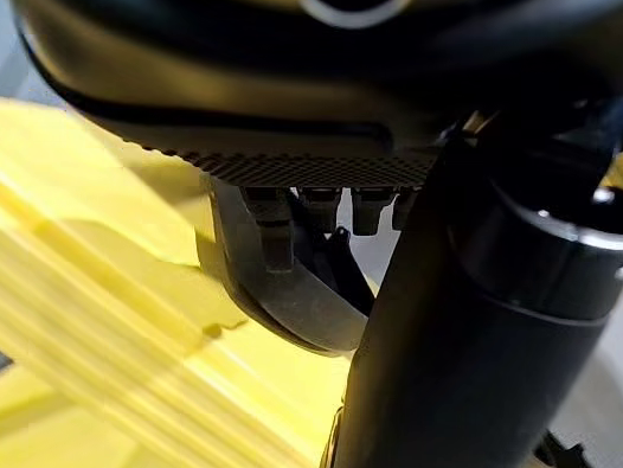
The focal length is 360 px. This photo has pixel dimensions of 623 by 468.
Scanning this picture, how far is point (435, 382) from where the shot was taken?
0.061m

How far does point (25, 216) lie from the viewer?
0.140 m

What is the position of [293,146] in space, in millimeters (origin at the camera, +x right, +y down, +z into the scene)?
(-3, -16, 67)

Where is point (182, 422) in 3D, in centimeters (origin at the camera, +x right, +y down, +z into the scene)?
(-5.3, 7.9, 15.3)

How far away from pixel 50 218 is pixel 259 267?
99mm

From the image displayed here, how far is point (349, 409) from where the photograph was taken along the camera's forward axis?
7.5 centimetres

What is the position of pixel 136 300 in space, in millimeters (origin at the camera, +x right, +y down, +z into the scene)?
(-68, 27, 148)

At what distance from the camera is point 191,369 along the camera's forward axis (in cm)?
14.7

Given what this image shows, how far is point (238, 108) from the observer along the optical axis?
0.194ft

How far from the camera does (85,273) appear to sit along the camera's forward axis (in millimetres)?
143

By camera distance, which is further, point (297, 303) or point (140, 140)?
point (297, 303)

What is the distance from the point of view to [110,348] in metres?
0.146

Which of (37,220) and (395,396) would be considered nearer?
(395,396)

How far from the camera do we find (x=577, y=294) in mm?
50

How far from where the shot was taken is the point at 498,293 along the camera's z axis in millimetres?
53

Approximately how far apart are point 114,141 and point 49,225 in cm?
13.9

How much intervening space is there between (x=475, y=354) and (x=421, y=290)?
1.4 cm

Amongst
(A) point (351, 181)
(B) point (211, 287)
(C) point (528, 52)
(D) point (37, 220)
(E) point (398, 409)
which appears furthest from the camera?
(B) point (211, 287)

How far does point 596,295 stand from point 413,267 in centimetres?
2.8

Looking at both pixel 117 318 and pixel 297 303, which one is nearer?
pixel 117 318

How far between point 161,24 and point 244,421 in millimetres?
145

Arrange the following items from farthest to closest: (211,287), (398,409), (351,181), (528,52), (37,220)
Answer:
(211,287), (37,220), (351,181), (398,409), (528,52)

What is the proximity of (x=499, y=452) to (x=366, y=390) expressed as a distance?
0.088 feet
